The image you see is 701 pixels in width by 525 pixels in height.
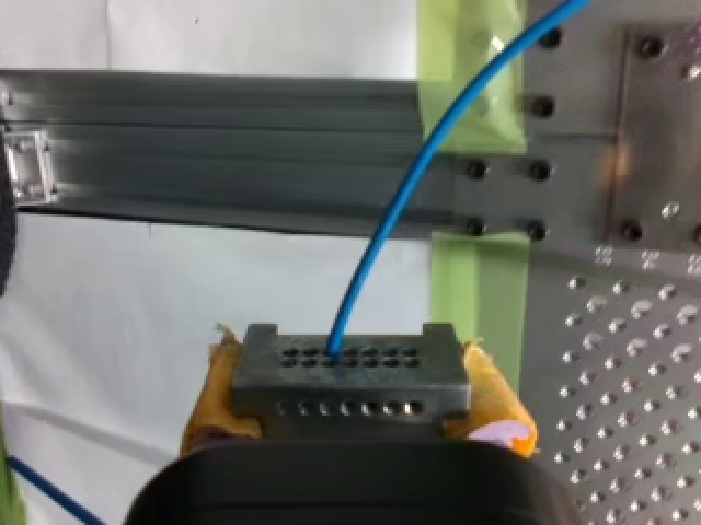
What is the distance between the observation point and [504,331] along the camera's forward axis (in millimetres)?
348

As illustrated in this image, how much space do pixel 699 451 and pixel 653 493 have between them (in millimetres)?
34

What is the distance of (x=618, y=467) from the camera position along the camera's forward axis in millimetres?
345

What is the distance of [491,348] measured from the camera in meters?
0.35

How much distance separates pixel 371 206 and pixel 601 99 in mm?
125

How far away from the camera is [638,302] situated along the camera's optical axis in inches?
12.53

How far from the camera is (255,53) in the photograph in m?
0.36

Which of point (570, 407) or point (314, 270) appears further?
point (314, 270)

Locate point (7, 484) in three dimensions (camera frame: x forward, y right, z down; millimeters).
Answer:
(574, -303, 196)

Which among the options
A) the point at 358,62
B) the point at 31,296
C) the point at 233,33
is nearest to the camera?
the point at 358,62

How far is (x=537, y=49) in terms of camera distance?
30.4 centimetres

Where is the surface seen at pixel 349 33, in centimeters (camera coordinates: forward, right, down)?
(33.5, -0.1, -11.5)

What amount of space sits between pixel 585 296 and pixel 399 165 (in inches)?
4.51

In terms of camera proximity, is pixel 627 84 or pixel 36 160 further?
pixel 36 160

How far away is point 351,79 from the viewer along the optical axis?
344 millimetres

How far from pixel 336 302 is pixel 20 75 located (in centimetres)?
25.6

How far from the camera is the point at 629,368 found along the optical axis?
12.92 inches
